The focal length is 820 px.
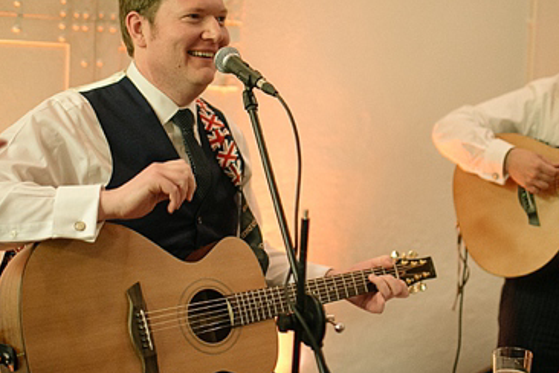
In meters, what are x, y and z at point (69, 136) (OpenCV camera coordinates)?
(-0.58, -0.14, 2.29)

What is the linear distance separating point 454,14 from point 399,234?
1.16 metres

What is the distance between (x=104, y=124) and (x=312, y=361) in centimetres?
182

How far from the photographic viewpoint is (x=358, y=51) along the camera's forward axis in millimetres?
3876

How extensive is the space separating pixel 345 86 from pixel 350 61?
118mm

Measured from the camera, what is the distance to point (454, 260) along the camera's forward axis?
4.24m

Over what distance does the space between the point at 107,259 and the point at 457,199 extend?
5.80 ft

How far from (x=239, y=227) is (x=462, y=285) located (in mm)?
1629

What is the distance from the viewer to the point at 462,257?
404 centimetres

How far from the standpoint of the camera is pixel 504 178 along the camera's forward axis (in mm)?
3229

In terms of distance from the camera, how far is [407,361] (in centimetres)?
410

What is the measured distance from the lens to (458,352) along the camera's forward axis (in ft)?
13.9

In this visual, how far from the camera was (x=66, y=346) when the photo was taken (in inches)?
78.6

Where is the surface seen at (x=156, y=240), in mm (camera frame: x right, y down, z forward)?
(-348, 153, 2348)

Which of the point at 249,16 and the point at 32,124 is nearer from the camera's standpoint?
the point at 32,124

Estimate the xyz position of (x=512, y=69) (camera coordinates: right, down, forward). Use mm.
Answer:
(1254, -629, 4333)

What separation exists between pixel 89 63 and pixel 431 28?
5.72 feet

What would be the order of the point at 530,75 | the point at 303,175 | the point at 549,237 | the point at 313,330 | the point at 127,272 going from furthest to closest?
1. the point at 530,75
2. the point at 303,175
3. the point at 549,237
4. the point at 127,272
5. the point at 313,330

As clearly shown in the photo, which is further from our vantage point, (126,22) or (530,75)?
(530,75)

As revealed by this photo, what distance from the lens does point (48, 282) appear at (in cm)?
200

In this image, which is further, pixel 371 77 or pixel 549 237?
pixel 371 77

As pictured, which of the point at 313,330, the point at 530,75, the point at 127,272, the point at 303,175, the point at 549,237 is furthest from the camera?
the point at 530,75

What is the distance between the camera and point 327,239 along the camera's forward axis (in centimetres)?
385
